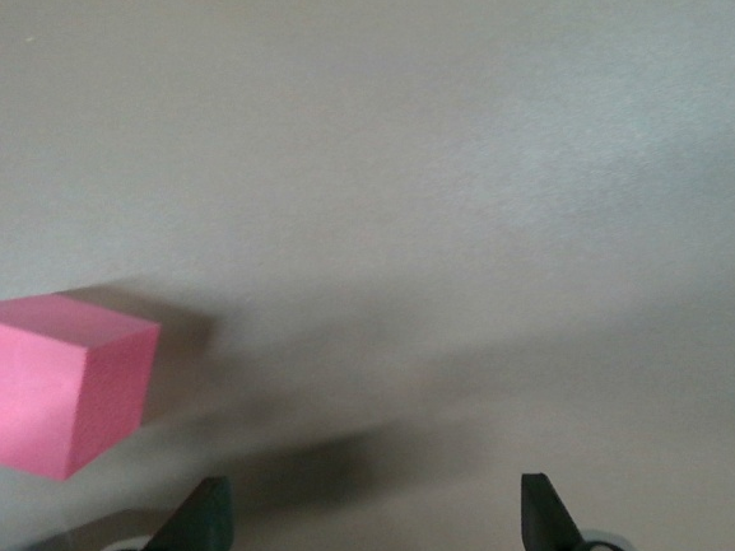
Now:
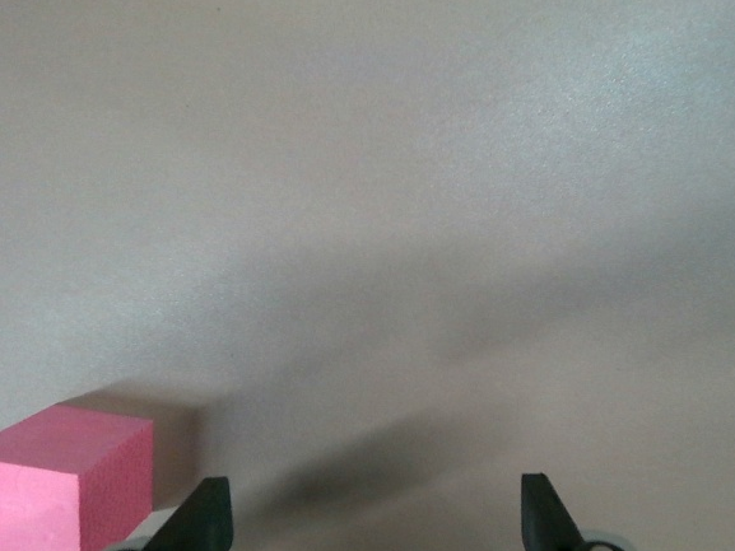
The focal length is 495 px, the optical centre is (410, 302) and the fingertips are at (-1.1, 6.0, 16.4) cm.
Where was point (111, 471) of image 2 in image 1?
[115, 362]
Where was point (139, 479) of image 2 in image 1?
[137, 383]
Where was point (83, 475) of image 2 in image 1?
[91, 351]
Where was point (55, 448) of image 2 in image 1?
[59, 325]
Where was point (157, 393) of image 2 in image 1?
[169, 295]
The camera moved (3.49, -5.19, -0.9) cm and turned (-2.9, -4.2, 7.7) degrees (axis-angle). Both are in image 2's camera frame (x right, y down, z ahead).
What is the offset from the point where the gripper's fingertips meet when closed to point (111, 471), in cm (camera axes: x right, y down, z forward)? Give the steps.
Same point in image 1: (115, 362)
Lens distortion: small
Corrected for the turn = (115, 362) rotated by (2.9, 4.2, -7.7) degrees = (172, 370)
Parallax in y = 370 - 471 = -101 px
Pixels from centre = 370 - 302 = 68 px
Depth = (focal length × move down - pixels from centre × move ahead) / parallax = (495 × (-5.19) - 68 × (-0.9)) / (-101) = (-2569.05 - (-61.2)) / (-101) = -2507.85 / (-101) = 24.8 cm
Right of the camera ≈ -15.1 cm
Down from the camera ≈ 8.6 cm
From the fingertips = (right, down, depth) - fingertips = (-15.1, 8.6, 24.8) - (-1.1, 6.0, 16.4) = (-14.0, 2.6, 8.4) cm
Between the fingers? no
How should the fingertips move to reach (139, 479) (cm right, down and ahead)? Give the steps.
Same point in image 1: (137, 383)
Lens distortion: small
Corrected for the turn = (137, 383) rotated by (2.9, 4.2, -7.7) degrees = (195, 387)
Parallax in y = 387 - 479 = -92 px
Pixels from centre = 387 - 302 = 85 px
Depth = (focal length × move down - pixels from centre × move ahead) / parallax = (495 × (-5.19) - 85 × (-0.9)) / (-92) = (-2569.05 - (-76.5)) / (-92) = -2492.55 / (-92) = 27.1 cm
Right of the camera ≈ -15.0 cm
Down from the camera ≈ 9.8 cm
From the fingertips = (right, down, depth) - fingertips = (-15.0, 9.8, 27.1) - (-1.1, 6.0, 16.4) = (-13.9, 3.8, 10.7) cm
Between the fingers? no
